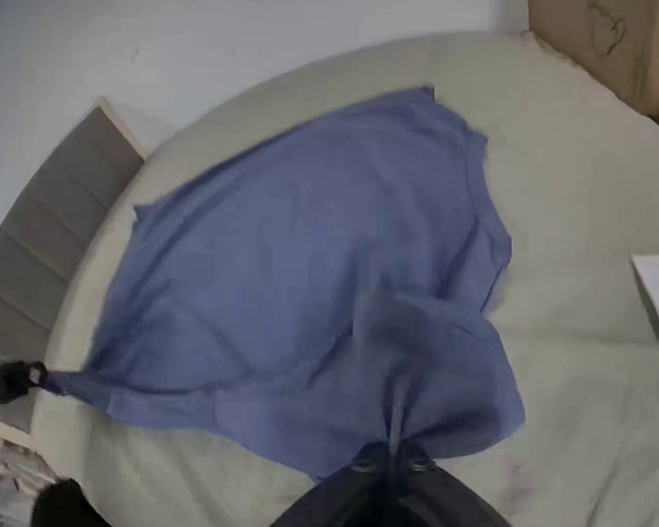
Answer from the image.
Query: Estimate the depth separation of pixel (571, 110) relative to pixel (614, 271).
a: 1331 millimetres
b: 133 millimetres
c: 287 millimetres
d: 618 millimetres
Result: b
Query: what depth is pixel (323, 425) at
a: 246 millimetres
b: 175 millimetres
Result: b
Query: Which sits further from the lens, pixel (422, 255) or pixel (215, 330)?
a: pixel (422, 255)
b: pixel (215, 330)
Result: b
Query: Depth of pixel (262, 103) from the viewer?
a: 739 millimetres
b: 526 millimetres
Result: a
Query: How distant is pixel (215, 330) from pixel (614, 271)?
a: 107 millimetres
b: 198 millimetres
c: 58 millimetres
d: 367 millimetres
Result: d
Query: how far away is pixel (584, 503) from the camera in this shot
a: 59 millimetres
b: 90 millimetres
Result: b
